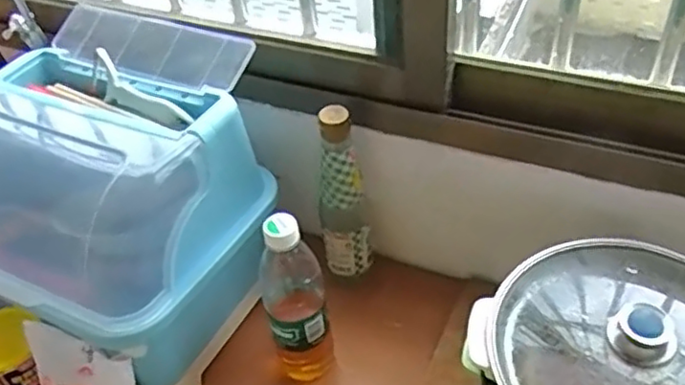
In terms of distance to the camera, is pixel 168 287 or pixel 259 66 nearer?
pixel 168 287

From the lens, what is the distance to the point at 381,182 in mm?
798

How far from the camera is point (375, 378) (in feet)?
2.447

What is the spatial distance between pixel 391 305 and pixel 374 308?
2.2 cm

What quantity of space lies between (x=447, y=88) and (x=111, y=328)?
40.9cm

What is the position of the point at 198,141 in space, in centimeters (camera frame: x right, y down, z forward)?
(-14.2, -5.0, 64.7)

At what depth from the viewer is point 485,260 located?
31.76 inches

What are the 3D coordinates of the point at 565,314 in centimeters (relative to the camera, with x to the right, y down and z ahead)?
(21.6, 11.8, 63.4)

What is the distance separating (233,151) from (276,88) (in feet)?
0.396

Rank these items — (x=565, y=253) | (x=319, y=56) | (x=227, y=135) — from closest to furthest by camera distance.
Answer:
(x=565, y=253) < (x=227, y=135) < (x=319, y=56)

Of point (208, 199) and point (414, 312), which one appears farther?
point (414, 312)

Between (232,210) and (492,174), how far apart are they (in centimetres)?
29.3

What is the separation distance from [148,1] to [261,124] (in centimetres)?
40.8

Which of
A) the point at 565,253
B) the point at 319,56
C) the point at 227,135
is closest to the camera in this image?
the point at 565,253

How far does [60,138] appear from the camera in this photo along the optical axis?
2.281 feet

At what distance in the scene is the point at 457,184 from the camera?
30.18 inches

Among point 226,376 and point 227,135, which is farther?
point 226,376

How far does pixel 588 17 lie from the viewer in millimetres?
625

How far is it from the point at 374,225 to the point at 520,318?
10.29 inches

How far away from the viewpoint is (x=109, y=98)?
28.88 inches

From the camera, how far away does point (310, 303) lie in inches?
26.76

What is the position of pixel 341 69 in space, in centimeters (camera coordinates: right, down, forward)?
(-0.2, -14.3, 76.6)

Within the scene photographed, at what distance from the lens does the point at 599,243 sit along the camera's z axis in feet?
2.015
